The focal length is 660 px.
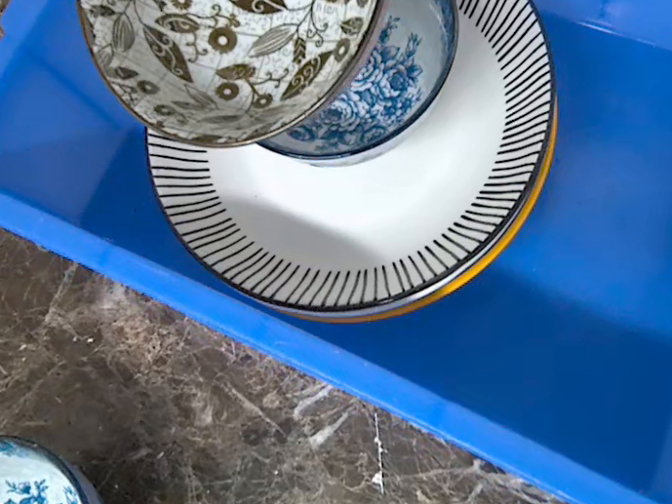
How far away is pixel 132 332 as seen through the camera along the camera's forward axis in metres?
0.378

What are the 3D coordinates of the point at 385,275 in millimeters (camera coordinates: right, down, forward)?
(24, 9, 300)

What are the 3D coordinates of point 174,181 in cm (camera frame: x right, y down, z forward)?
(-7.8, -3.3, 33.2)

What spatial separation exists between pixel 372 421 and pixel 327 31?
0.592ft

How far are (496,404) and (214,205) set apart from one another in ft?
0.547

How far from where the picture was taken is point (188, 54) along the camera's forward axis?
0.262 m

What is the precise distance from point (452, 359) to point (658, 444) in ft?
0.332

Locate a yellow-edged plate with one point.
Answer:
[526, 225]

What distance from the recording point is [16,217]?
0.295 m

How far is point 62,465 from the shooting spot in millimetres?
310

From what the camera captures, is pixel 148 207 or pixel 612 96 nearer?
pixel 612 96

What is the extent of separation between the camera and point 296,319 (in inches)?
12.94

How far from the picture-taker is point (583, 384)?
0.309 meters

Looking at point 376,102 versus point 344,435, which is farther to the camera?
point 344,435

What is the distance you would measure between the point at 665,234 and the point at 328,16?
19.8 centimetres

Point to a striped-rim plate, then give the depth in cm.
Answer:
(375,225), 32.3 cm

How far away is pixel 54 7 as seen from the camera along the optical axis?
0.329m

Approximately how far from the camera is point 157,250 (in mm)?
379

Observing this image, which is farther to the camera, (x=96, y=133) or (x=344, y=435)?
(x=96, y=133)
